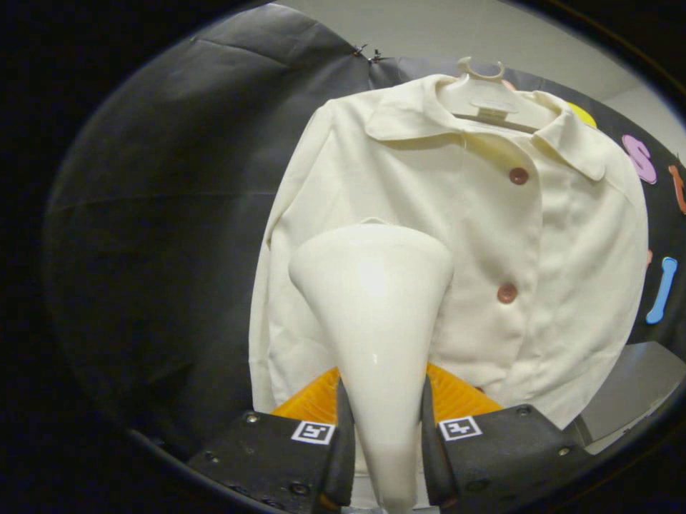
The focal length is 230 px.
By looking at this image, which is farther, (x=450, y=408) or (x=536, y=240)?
(x=536, y=240)

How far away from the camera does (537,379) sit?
0.106 metres

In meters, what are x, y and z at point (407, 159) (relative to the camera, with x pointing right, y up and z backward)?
(0.048, 0.091, -0.164)

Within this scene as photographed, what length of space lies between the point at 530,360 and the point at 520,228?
0.394ft

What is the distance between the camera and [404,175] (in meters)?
0.163

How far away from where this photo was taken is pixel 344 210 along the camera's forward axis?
0.621 feet

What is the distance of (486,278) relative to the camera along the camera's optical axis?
0.439 ft

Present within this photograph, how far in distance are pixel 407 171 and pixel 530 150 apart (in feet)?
0.336

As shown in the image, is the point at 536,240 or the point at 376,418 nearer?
the point at 376,418

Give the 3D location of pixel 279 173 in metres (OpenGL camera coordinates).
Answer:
(-0.138, 0.194, -0.435)

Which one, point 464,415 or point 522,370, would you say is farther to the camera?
point 522,370

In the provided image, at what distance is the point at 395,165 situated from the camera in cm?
16.7

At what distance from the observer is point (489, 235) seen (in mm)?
129

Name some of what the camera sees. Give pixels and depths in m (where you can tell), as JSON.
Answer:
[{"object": "shirt", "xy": [555, 243], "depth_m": 0.112}, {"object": "steamer", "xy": [373, 300]}]

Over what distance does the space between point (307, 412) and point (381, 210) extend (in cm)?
16.2

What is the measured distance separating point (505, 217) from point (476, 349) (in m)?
0.111

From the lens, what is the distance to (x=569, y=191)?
0.329 ft

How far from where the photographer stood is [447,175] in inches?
5.85
